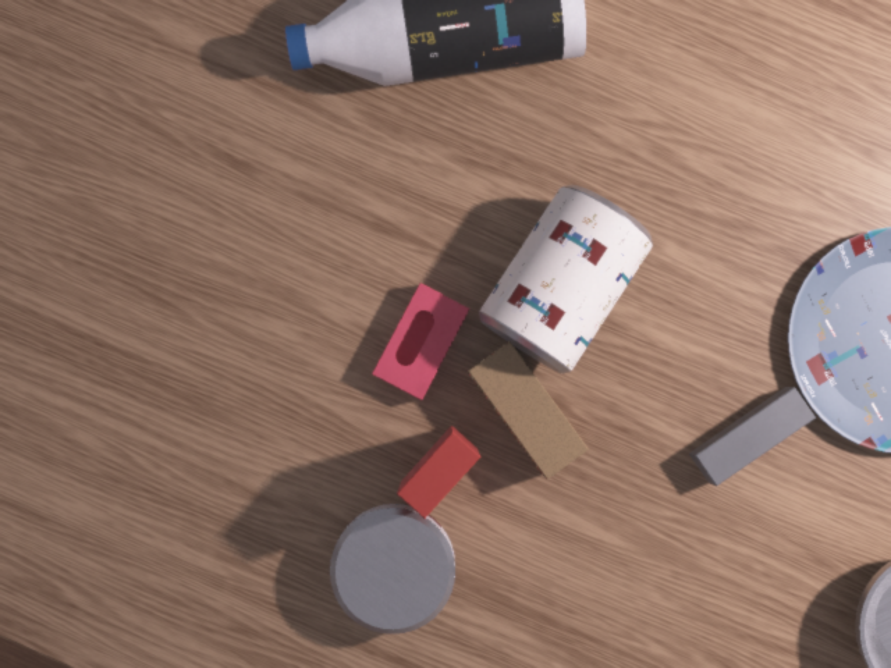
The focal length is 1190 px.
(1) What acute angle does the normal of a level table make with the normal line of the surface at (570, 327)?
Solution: 30 deg
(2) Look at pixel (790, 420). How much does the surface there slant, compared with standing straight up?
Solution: 90 deg
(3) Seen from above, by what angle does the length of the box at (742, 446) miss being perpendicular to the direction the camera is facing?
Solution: 34 deg
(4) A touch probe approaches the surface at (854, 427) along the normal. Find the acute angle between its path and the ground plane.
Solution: 66 deg
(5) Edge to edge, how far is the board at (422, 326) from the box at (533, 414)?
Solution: 19 mm
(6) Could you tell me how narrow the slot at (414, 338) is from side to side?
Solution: 15 mm
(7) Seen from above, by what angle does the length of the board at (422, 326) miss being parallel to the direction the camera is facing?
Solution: 26 deg
